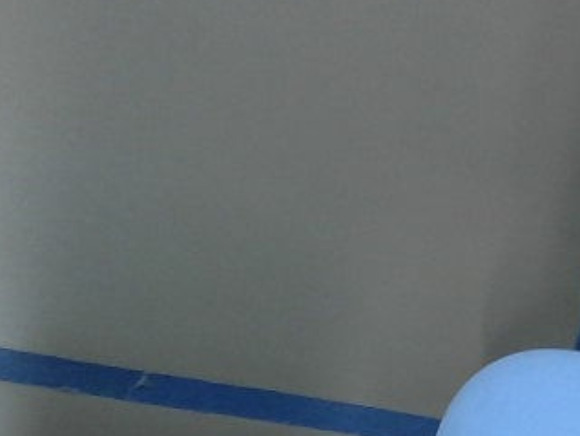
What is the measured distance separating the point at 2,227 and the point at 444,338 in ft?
0.457

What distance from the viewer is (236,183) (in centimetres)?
26.4

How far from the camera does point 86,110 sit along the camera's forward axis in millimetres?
263

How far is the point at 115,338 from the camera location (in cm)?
26.3

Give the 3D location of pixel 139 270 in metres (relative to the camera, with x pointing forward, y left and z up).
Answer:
(0.263, 0.046, -0.016)

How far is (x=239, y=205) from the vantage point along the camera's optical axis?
0.264 m

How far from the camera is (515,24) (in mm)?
267

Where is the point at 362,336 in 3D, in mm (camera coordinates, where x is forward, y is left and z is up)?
(265, -23, -38)

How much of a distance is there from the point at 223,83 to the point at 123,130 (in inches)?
1.31

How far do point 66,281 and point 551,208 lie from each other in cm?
15.3

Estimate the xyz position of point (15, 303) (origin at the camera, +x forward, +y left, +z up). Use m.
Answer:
(0.262, 0.082, -0.026)

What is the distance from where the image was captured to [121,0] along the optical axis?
26.3cm

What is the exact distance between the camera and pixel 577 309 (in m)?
0.267

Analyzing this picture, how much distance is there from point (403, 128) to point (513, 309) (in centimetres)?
6.8

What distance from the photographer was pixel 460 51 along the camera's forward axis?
0.266 m

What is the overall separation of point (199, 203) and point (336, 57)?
0.062m

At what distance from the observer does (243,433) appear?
0.866 feet
